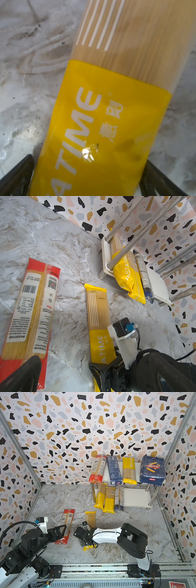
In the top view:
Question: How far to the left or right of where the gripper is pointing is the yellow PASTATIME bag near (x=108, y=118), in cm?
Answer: Right 1.6 cm.

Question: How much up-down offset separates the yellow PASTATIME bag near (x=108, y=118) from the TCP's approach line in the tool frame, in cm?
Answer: Up 4.6 cm.

